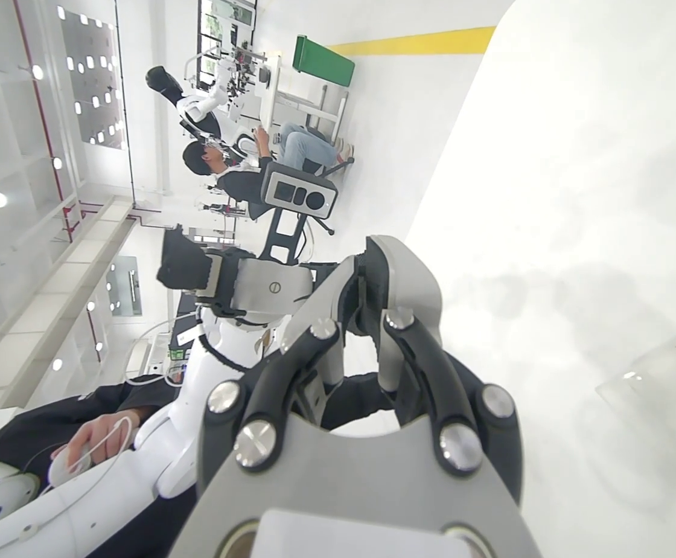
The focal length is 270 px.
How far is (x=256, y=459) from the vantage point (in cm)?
6.0

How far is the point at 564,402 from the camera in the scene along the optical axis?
0.236m

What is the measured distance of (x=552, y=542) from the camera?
0.249 m

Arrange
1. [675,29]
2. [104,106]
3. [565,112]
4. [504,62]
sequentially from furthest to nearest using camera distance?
1. [104,106]
2. [504,62]
3. [565,112]
4. [675,29]

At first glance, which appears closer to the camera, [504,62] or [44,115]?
[504,62]

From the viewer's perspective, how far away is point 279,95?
7.689 feet

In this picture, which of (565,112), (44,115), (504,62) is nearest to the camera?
(565,112)

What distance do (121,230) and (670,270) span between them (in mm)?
7309

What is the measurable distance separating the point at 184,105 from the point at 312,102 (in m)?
1.364

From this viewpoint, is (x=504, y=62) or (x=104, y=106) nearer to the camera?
(x=504, y=62)

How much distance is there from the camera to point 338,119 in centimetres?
234.1

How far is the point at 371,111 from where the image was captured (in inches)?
73.63

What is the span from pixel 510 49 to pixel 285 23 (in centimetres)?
528.4

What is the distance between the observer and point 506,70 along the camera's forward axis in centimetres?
28.0

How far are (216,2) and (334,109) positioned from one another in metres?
4.864

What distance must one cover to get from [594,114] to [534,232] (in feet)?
0.370

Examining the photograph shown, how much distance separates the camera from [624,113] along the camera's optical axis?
189 millimetres

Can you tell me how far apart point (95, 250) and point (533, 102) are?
687.3 centimetres

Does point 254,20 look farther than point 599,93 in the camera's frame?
Yes

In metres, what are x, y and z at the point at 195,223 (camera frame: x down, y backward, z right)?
(-1.316, -6.315, -3.211)

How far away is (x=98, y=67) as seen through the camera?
4923 mm

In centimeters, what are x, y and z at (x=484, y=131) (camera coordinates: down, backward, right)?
(-18.6, -30.7, 18.6)

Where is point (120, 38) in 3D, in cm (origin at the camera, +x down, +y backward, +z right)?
(-432.5, -477.2, -387.5)
